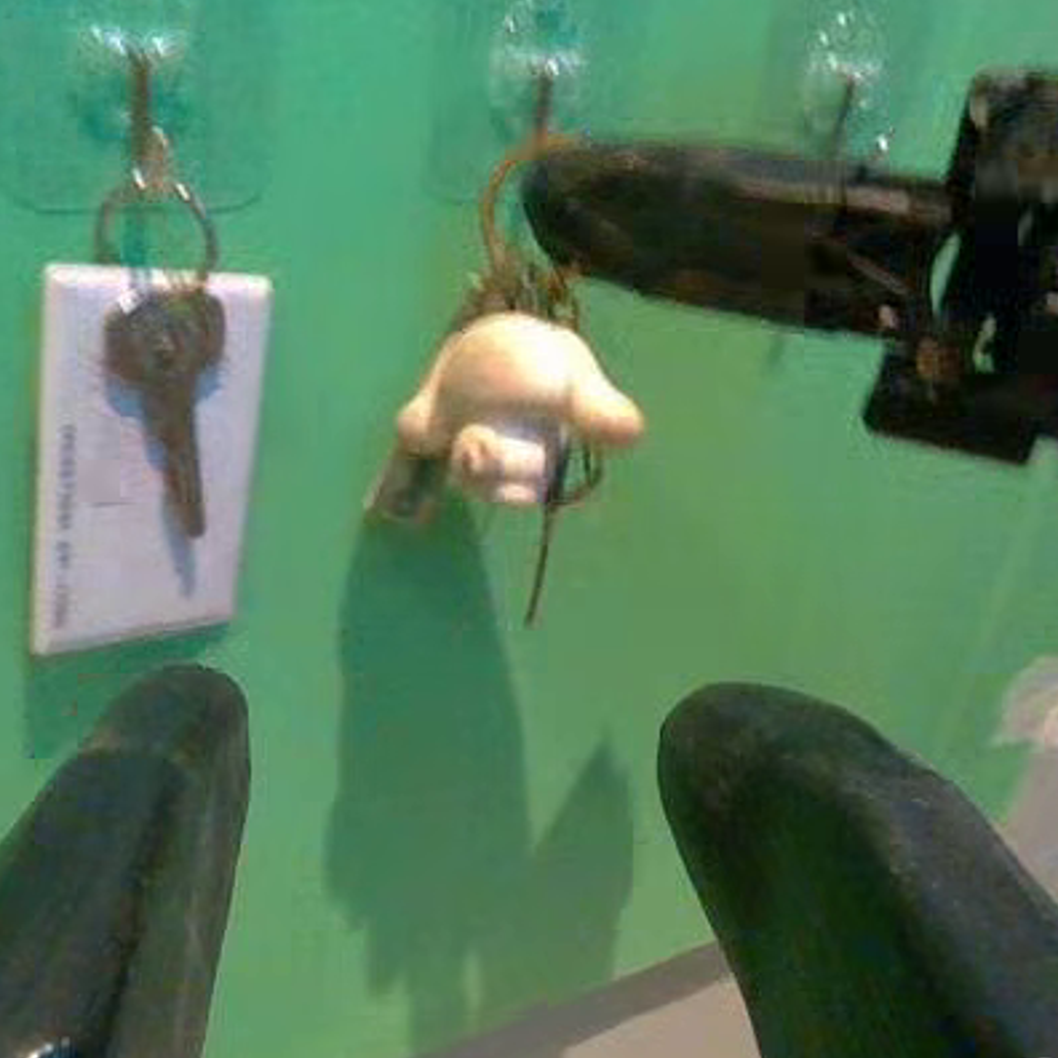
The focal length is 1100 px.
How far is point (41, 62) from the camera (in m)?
0.19
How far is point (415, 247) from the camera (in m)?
0.24
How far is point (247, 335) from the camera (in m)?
0.23
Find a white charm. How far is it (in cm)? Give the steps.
Pixel: (516, 388)
Edges: (449, 464), (588, 352)
Size in pixels = √((588 - 449)² + (464 - 352)²) = 179 px
Real size ≈ 3.6 cm
Depth = focal length · real size / size in pixels = 1100 · 3.6 / 179 = 22.1 cm
